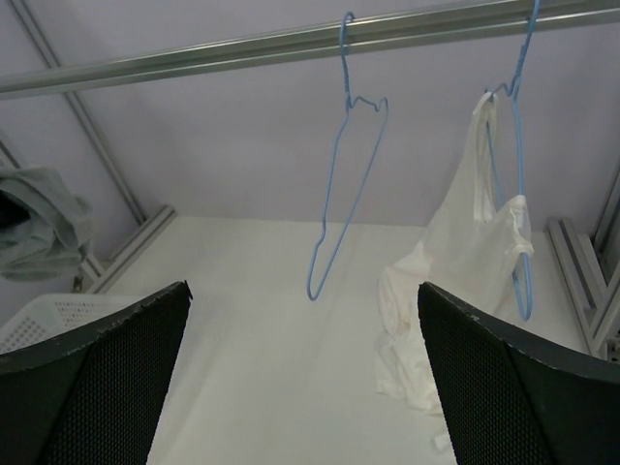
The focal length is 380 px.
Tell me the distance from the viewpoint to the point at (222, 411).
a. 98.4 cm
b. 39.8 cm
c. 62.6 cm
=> c
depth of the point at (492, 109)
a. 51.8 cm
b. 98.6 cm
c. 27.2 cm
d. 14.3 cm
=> a
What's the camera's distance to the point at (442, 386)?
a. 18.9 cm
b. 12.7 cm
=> b
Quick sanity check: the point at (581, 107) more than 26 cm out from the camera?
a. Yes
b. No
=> a
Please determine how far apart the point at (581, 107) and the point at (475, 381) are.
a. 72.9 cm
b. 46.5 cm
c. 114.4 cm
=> a
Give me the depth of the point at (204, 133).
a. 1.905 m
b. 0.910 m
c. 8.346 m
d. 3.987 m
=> b
